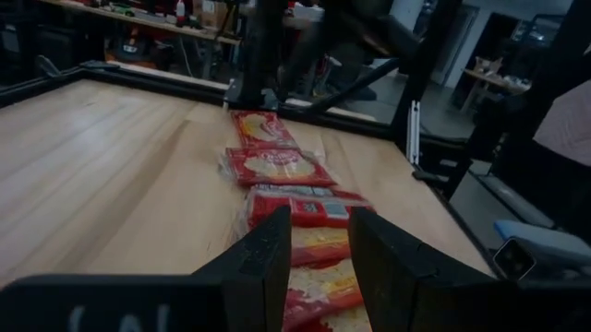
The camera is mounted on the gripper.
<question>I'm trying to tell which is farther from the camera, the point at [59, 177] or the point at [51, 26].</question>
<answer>The point at [51, 26].</answer>
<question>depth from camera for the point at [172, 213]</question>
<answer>350 mm.</answer>
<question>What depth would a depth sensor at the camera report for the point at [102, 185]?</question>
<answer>359 mm.</answer>
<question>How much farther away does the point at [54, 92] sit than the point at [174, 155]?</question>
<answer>90 mm.</answer>
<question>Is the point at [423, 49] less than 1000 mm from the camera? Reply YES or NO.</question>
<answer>YES.</answer>
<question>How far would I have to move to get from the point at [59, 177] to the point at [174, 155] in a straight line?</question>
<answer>144 mm.</answer>
